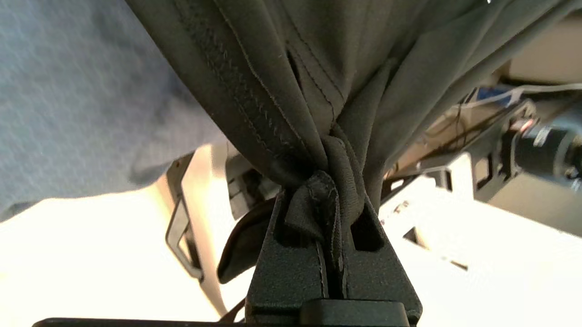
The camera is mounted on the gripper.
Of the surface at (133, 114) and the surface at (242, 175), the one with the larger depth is the surface at (242, 175).
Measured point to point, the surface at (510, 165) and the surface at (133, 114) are 24 inches apart.
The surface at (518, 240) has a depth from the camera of 13 inches.
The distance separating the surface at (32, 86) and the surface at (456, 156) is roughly 20 inches.
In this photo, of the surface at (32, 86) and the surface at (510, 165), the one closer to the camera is the surface at (32, 86).
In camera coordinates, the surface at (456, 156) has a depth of 18 inches.
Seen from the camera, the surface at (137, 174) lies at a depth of 8 inches.
